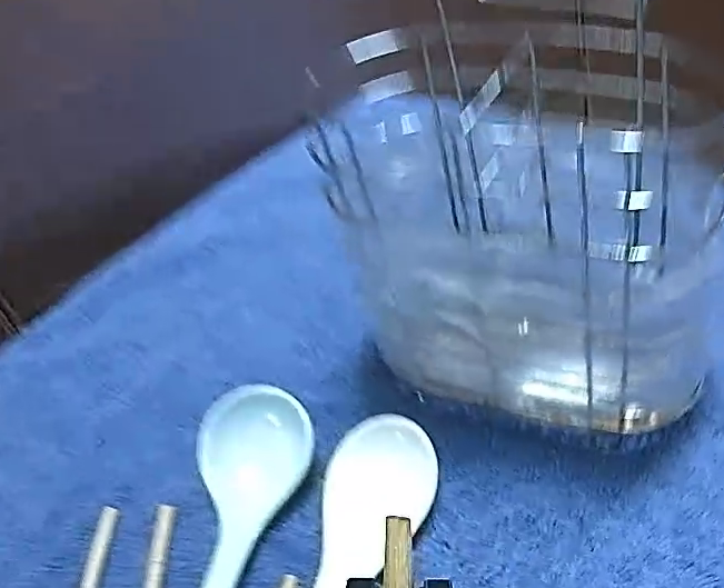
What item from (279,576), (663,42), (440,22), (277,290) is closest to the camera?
(279,576)

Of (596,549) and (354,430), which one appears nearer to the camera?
(596,549)

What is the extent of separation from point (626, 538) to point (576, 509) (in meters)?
0.02

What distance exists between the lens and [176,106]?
1.556 ft

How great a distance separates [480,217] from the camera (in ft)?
0.71

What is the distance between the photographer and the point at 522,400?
0.26 metres

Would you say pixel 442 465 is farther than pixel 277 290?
No

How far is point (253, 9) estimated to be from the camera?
46.3cm

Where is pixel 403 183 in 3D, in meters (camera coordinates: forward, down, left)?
(0.225, -0.037, -0.013)

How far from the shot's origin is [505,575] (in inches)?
8.67

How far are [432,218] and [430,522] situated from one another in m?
0.11

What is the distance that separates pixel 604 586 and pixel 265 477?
0.14 meters

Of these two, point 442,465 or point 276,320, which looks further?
point 276,320

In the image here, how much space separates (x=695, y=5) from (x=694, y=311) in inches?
23.73

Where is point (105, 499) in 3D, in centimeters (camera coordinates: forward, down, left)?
(28.7, 9.0, 11.9)

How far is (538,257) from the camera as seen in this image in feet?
0.68

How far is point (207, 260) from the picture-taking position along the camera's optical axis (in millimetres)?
408

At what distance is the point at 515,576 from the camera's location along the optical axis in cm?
21.9

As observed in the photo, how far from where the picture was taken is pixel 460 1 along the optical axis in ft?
1.75

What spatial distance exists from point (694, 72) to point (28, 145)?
68.4 cm

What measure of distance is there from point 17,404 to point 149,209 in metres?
0.20

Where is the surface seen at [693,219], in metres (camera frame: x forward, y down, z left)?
(0.204, -0.028, -0.106)

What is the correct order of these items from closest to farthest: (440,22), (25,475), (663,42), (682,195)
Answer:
(682,195)
(25,475)
(440,22)
(663,42)
